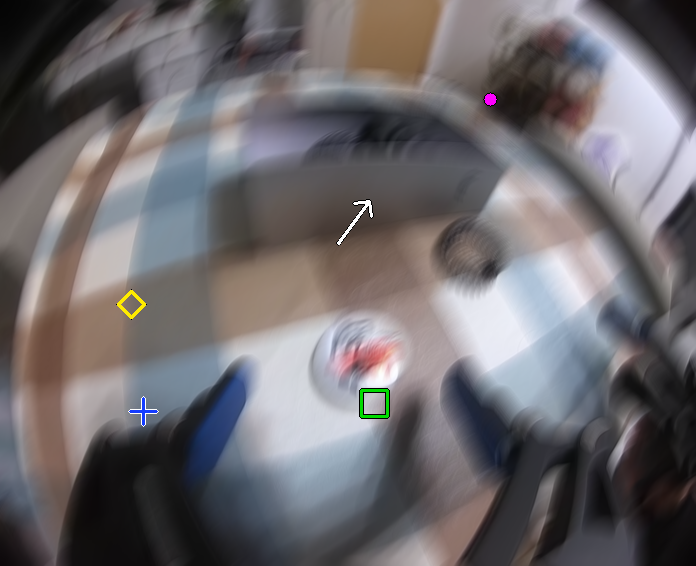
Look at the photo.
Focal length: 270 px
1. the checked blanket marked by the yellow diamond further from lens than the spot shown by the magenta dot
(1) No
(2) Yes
(1) No
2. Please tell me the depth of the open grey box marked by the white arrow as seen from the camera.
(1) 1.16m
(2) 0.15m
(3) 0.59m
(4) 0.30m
(2) 0.15m
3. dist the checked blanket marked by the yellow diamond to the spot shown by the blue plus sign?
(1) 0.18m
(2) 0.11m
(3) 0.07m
(3) 0.07m
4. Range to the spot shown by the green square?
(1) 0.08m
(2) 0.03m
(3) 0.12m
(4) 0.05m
(3) 0.12m
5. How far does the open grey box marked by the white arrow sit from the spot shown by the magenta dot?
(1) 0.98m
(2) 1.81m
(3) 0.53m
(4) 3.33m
(2) 1.81m
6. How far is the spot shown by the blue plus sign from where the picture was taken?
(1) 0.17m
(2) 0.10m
(2) 0.10m
